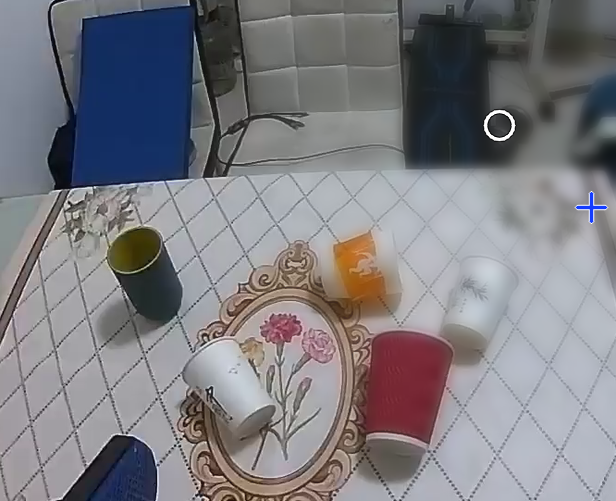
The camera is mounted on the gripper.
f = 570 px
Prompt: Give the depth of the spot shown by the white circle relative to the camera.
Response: 195.9 cm

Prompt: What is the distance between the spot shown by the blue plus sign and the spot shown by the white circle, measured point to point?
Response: 129.3 cm

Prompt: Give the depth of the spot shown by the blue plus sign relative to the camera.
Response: 75.9 cm

